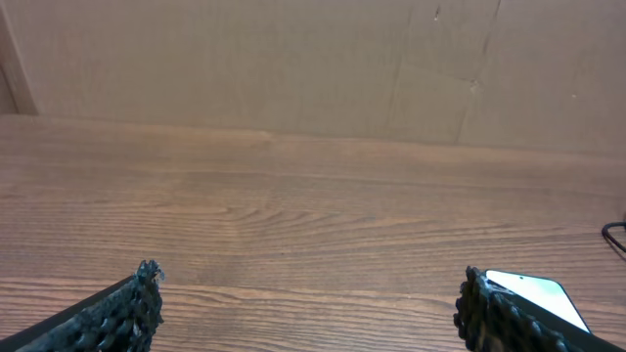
### Work out how far left or right the phone is from the claw. Roughly is fine.
Probably 0.22 meters to the right.

### Along the approach axis only, how far from the fingertips to the phone? Roughly is fine.
Around 0.16 meters forward.

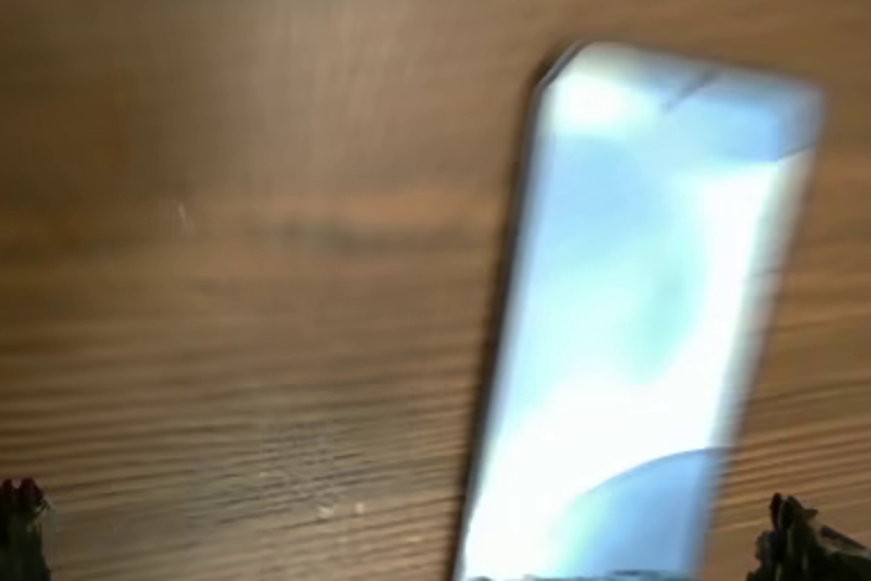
### Work out how far left or right the phone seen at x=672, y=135 is from the claw. Roughly is fine.
Probably 0.07 meters to the right.

### Along the approach axis only, how far from the fingertips to the phone? Roughly is fine.
Around 0.12 meters forward.

